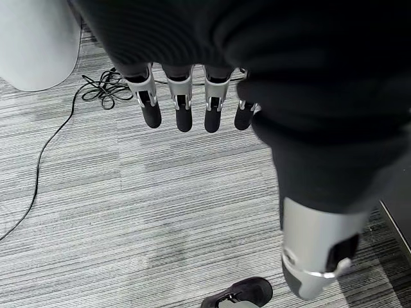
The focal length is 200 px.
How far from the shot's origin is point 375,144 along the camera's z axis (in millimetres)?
55

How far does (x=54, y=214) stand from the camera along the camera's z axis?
592 mm

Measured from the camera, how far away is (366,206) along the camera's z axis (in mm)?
71

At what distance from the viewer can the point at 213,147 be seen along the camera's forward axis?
69.5cm

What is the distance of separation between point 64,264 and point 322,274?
65.2cm

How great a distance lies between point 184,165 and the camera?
661mm

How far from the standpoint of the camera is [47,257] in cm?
53.9

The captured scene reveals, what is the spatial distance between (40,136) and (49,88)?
0.241 m

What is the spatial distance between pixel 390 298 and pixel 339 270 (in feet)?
2.168

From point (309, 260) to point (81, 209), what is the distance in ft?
2.193

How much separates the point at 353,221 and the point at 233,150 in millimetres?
619

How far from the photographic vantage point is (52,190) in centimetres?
62.7

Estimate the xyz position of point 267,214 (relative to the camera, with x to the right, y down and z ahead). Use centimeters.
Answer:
(17.3, 14.8, 59.5)

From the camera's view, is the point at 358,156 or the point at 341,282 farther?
the point at 341,282

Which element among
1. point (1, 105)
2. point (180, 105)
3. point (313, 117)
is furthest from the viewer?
point (1, 105)

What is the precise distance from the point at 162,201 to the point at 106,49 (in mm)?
564

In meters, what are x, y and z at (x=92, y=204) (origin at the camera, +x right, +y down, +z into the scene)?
(-0.352, 0.119, 0.606)

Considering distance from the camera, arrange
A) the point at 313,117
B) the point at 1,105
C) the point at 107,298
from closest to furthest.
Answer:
the point at 313,117 < the point at 107,298 < the point at 1,105

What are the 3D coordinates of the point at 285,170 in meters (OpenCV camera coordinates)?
(0.029, 0.002, 0.075)

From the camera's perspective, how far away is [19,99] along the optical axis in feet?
2.601

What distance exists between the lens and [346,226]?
0.256ft

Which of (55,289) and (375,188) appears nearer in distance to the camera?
(375,188)

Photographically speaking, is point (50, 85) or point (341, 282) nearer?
point (341, 282)
